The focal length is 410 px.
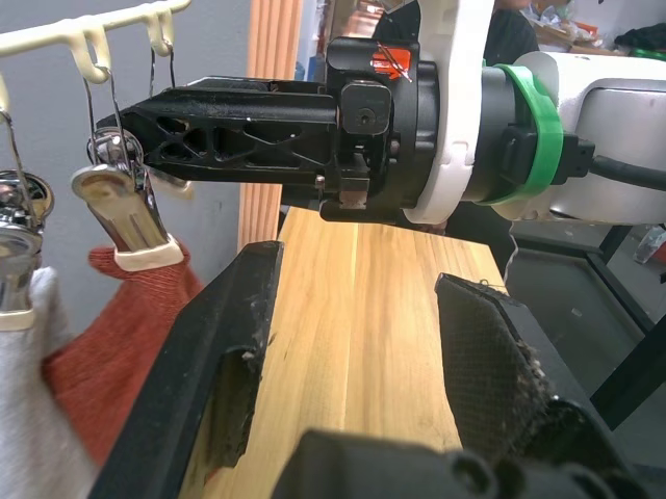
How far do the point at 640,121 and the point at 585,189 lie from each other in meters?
0.025

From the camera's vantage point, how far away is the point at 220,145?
11.0cm

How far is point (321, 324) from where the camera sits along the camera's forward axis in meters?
0.426

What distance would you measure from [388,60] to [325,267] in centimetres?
40.7

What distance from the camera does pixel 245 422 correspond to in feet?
0.224

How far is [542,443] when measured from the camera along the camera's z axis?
0.061m

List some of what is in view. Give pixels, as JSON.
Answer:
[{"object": "clipped rust-red sock", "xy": [120, 321]}]

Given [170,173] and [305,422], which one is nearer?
[170,173]

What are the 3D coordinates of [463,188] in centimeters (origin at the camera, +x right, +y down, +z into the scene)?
(3.9, -1.8, 12.1)

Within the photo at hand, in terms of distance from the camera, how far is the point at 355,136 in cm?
11.0

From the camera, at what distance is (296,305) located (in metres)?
0.455

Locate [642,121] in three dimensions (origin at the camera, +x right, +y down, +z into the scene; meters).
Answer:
(0.095, -0.039, 0.123)

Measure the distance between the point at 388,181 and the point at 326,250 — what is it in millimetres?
419

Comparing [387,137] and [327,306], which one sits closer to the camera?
[387,137]

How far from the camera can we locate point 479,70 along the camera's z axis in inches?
4.38

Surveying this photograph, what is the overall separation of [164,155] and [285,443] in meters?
0.276

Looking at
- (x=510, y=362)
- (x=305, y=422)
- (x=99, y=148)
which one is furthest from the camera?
(x=305, y=422)

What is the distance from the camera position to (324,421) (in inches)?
13.09
